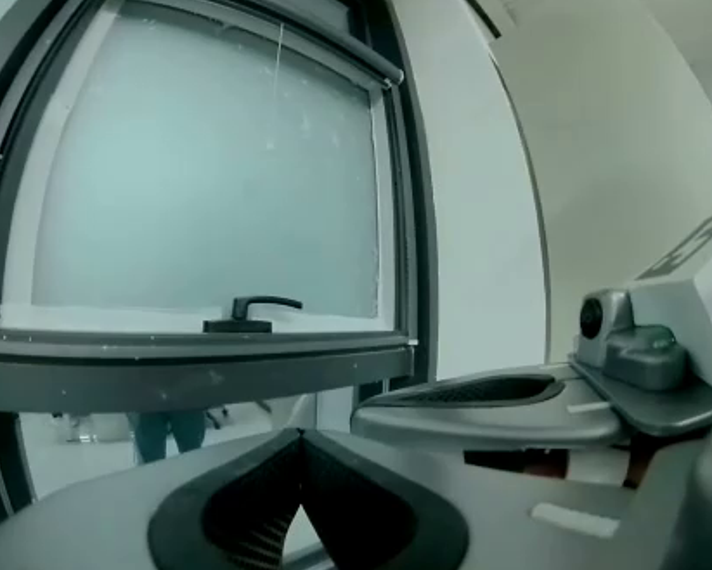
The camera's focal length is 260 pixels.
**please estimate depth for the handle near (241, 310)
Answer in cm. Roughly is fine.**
Close to 51 cm.

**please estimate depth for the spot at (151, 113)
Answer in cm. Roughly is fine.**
Close to 42 cm.

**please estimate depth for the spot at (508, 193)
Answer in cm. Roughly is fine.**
Close to 73 cm.

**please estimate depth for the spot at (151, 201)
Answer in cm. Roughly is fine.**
Close to 42 cm.

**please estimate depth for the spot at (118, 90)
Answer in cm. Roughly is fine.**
Close to 37 cm.

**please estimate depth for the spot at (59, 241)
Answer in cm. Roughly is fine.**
Close to 30 cm.

